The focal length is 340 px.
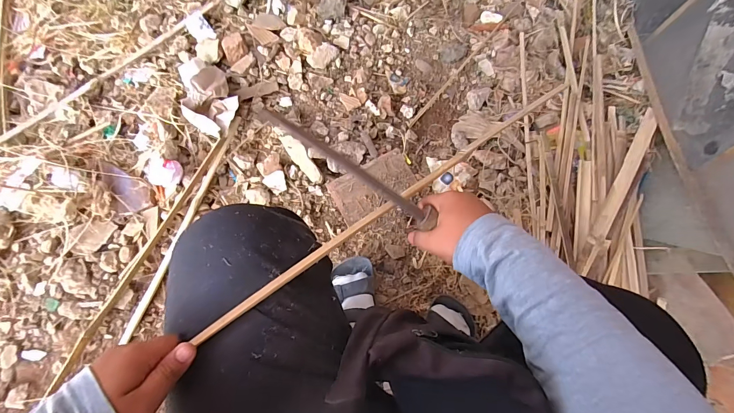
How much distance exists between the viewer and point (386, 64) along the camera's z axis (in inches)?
37.10

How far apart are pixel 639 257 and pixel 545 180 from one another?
0.235 m

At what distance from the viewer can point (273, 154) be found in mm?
799

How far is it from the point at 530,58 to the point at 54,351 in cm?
127.9

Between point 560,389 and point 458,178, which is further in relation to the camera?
point 458,178

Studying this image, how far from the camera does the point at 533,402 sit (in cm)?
26.8

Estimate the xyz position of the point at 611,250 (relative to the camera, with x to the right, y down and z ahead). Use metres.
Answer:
(0.498, 0.091, 0.690)

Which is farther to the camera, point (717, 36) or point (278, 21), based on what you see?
point (278, 21)

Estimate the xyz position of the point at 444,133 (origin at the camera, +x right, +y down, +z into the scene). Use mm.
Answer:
(201, -188, 873)

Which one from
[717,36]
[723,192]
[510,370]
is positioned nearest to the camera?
[510,370]

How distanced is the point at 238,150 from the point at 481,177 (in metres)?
0.584

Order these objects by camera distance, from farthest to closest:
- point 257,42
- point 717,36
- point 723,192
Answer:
point 257,42 → point 717,36 → point 723,192

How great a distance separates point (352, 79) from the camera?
0.908m

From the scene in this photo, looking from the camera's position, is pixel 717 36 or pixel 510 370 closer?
pixel 510 370

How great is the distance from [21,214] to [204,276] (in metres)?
0.694

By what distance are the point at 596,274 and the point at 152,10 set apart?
126.9cm

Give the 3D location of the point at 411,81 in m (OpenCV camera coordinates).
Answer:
(0.124, -0.345, 0.934)

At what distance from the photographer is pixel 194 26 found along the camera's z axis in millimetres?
894

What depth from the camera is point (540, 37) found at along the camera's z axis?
94.0cm

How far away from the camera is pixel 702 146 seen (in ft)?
2.082

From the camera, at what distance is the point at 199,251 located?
0.356 m

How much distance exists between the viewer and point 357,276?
0.712 meters

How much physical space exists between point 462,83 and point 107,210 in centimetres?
92.4
